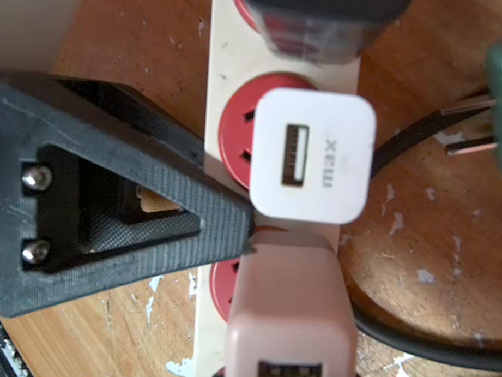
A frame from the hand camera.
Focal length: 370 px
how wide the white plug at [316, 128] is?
2.7 cm

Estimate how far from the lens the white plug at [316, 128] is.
8.1 cm

